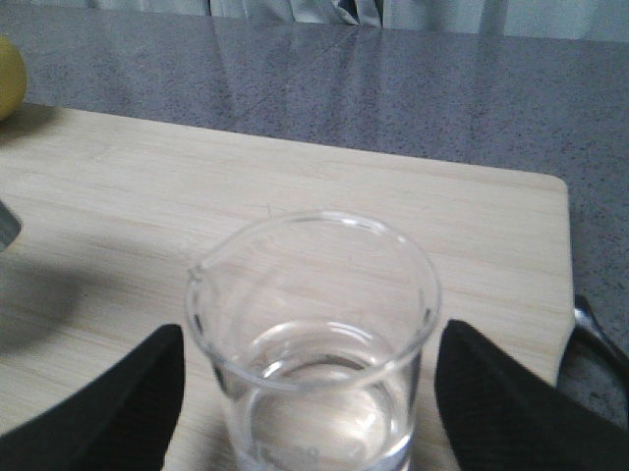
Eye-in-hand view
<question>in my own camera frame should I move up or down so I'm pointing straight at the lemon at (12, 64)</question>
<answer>up</answer>
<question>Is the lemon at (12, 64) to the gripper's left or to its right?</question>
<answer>left</answer>
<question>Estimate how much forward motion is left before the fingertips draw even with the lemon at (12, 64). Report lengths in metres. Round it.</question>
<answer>0.21m</answer>
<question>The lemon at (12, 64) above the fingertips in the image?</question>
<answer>yes</answer>
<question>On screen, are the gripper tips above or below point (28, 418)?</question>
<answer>above</answer>
